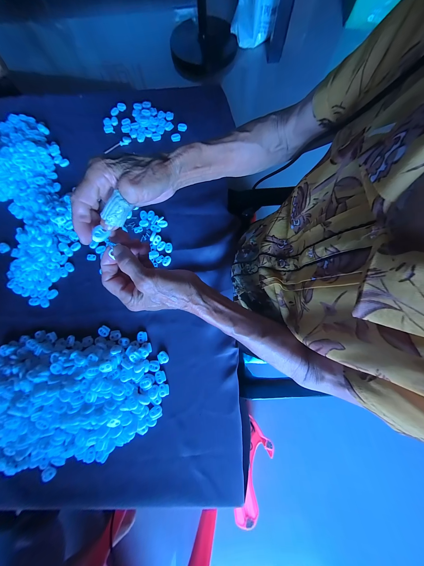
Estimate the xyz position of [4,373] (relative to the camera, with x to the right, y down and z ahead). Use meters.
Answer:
(-0.376, 0.163, 0.340)

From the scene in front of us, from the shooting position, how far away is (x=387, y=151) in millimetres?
145

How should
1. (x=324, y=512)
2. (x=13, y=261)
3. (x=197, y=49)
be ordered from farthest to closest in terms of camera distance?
(x=197, y=49) > (x=324, y=512) > (x=13, y=261)

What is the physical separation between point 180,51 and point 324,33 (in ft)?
3.06

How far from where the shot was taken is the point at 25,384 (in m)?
0.33

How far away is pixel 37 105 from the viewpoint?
48.1 cm

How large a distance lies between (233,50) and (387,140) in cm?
160.8

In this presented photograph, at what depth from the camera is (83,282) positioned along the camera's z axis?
0.39 meters

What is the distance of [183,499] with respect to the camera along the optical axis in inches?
11.93

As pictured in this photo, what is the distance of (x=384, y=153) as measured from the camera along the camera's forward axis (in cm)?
14.8

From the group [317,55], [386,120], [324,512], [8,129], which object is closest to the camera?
[386,120]

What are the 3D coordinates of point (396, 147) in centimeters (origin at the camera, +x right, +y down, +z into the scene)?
(13.6, -9.9, 13.8)

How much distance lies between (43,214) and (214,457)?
1.898 feet

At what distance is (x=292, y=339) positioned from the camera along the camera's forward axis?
10.59 inches

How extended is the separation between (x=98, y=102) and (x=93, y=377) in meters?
0.67

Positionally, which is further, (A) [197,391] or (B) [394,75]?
(A) [197,391]

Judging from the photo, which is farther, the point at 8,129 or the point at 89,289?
the point at 8,129

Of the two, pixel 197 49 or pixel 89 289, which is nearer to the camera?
pixel 89 289

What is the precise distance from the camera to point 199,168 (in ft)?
0.80

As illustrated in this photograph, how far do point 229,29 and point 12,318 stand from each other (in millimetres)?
1845

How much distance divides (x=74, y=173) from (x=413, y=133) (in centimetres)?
59.7

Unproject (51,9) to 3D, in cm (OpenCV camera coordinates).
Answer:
(-110.0, -187.5, 129.0)

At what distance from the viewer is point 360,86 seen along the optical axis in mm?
184
